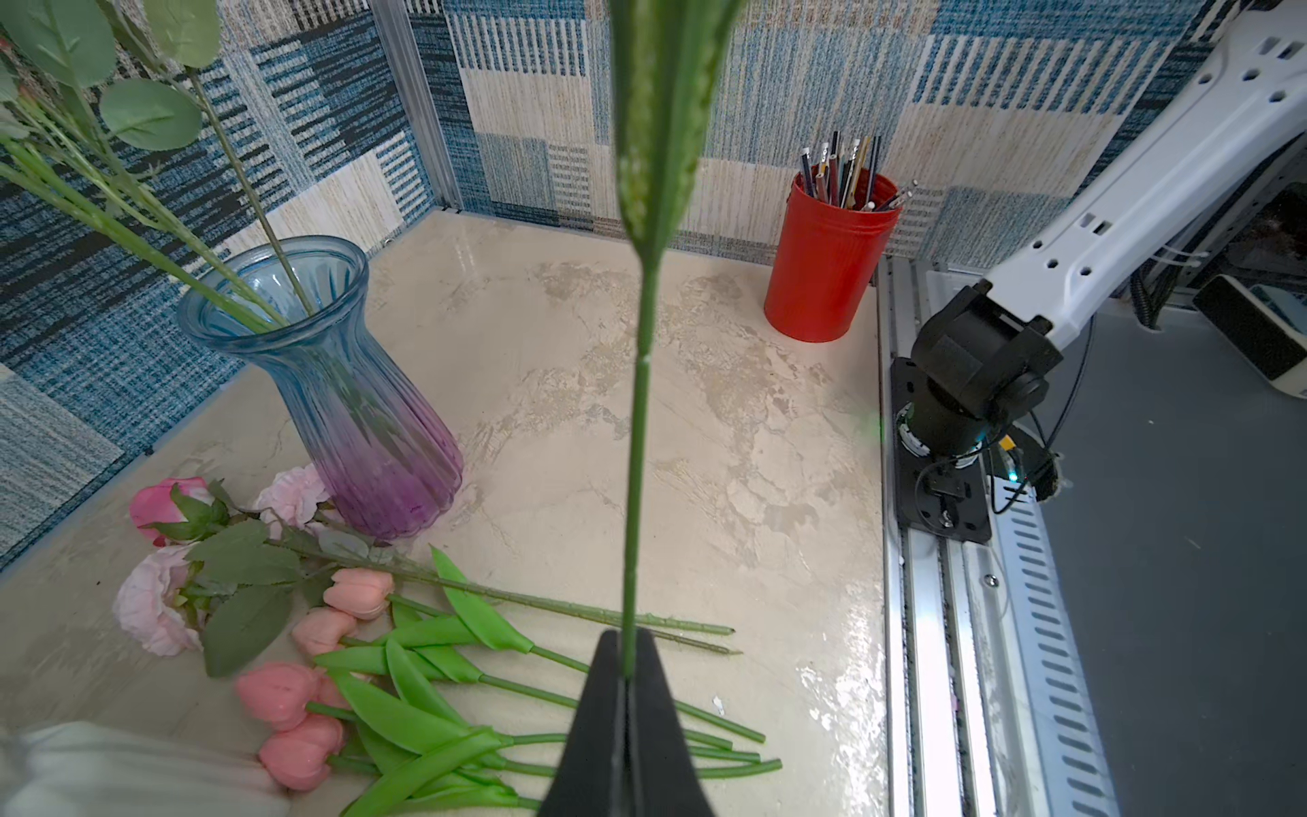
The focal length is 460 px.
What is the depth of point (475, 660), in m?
0.342
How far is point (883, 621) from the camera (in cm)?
35.3
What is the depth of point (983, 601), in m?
0.359
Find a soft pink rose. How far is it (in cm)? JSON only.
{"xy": [147, 617], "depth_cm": 31.2}
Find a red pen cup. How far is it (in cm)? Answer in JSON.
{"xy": [832, 239], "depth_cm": 46.2}
